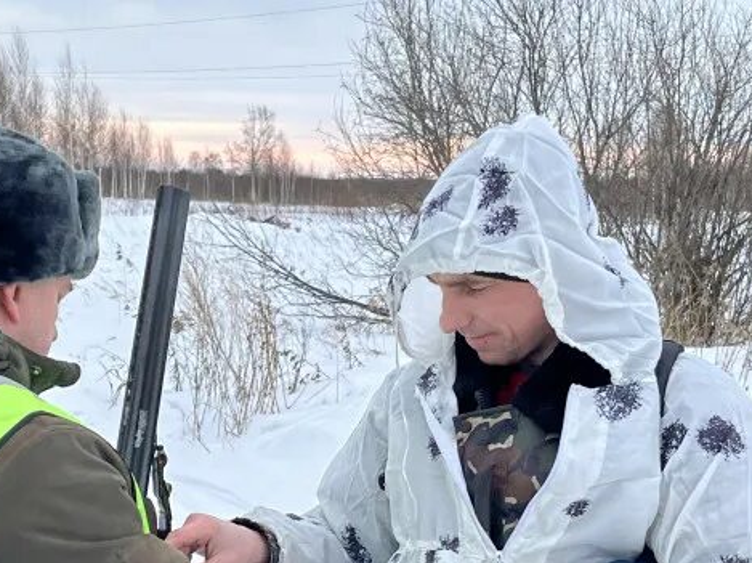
**Question:** Find the depth of the white camouflage snow jacket. (in metres) Round it. Digits only.
**Answer:** 1.7

**Question:** Find the depth of the white camouflage hood. (in metres) Round it. Digits only.
**Answer:** 1.8

**Question:** Find the depth of the dark collar. (in metres) Round it. Digits only.
**Answer:** 1.8

**Question:** Find the depth of pixel (536, 275). (in metres) Round it. Digits only.
**Answer:** 1.8

**Question:** Find the depth of pixel (646, 480). (in metres) Round it. Digits only.
**Answer:** 1.7

**Question:** Find the depth of pixel (488, 295). (in metres) Round it. Digits only.
**Answer:** 1.8

**Question:** Tell me the distance between the camera and pixel (159, 270). (in metres) Round it. Digits only.
**Answer:** 2.2

